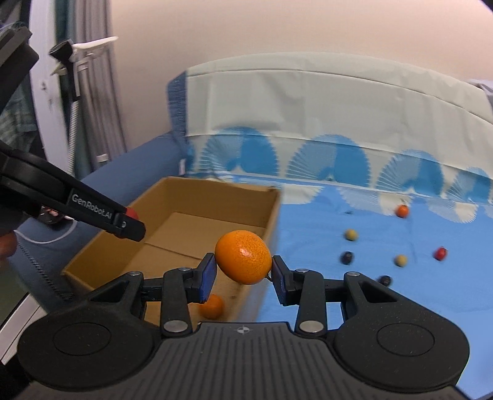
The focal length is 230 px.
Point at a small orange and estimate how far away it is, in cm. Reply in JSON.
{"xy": [213, 309], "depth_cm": 31.3}
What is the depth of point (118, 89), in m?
0.93
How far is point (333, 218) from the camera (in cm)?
56.2
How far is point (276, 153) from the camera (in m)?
0.71
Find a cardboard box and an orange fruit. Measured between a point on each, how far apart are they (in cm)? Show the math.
Cardboard box: at (185, 214), depth ≈ 56.8 cm
Orange fruit: at (242, 254), depth ≈ 13.0 cm
Gap in the image plane ≈ 14.6 cm
Depth gap = 56.8 - 13.0 = 43.8 cm
Distance = sqrt(gap in the image plane^2 + depth gap^2) = sqrt(14.6^2 + 43.8^2) = 46.2 cm
